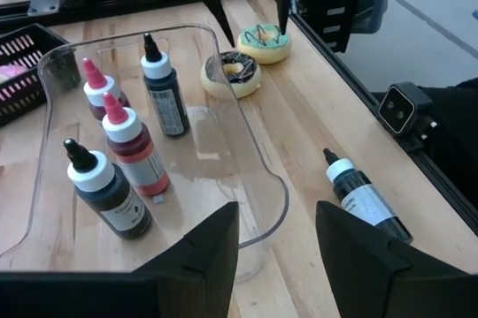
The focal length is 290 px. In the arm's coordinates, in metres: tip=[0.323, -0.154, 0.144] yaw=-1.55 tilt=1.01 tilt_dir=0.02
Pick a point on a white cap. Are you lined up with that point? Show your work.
White cap: at (341, 170)
Where the gripper would land if lowered vertically: (266, 303)
Gap right in the picture: about 0.075 m
Gap up in the picture: about 0.116 m
Picture right, in the arm's axes = (cos(yaw), sin(yaw)) = (cos(-1.55), sin(-1.55)) = (0.021, -1.000)
Picture up, in the arm's axes = (-sin(yaw), cos(yaw)) = (1.000, 0.021)
Move = gap right * picture right + gap up * picture up = 0.075 * (0.021, -1.000) + 0.116 * (1.000, 0.021) = (0.118, -0.073) m
New position = tip + move = (0.323, -0.154) + (0.118, -0.073) = (0.441, -0.227) m
Distance to move = sqrt(0.118^2 + (-0.073)^2) = 0.139 m
Lined up (within 0.02 m)? 0.139 >= 0.02, so no
